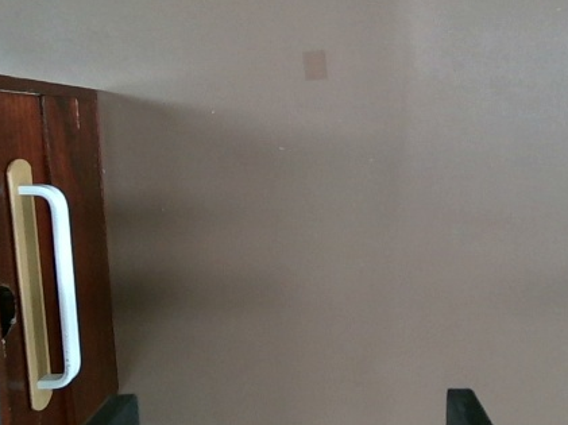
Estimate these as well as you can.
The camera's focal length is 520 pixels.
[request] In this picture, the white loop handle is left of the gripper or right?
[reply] left
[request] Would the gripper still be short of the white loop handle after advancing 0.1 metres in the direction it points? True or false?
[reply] true
